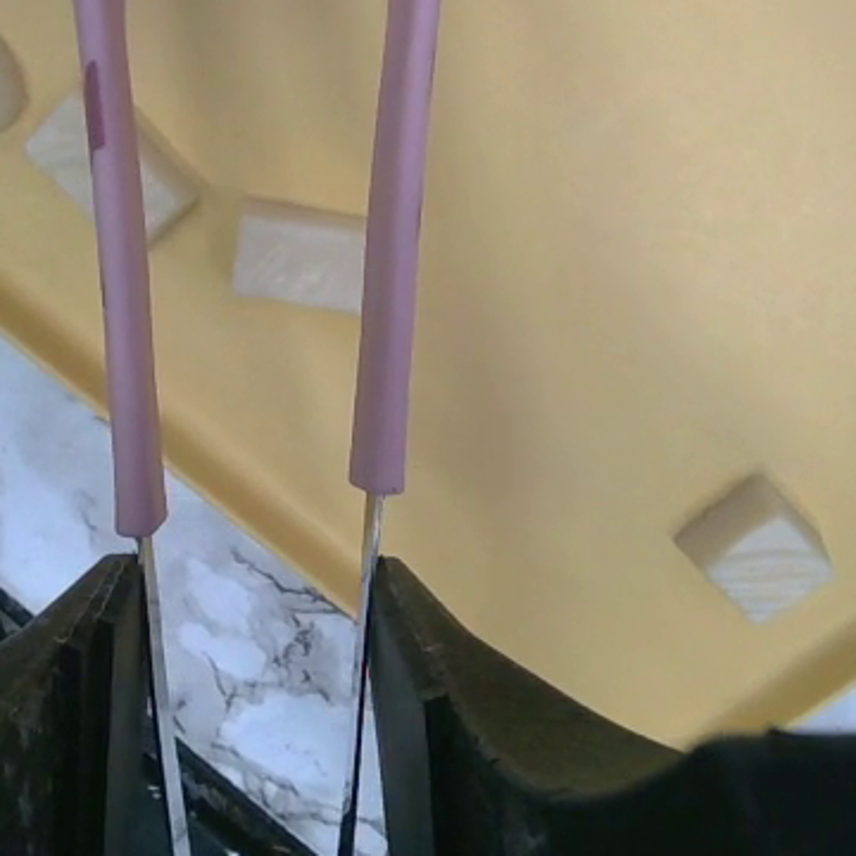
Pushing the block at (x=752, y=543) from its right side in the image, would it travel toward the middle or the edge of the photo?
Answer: The middle
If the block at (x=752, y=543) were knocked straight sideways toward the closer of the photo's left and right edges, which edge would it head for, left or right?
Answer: Right
